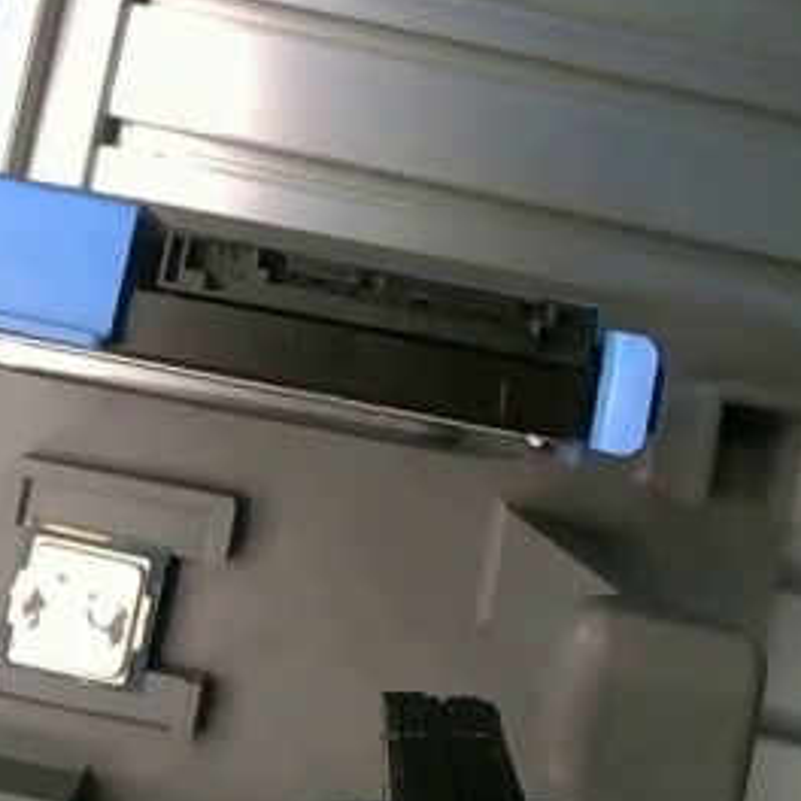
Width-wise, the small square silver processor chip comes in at 0.036 m.
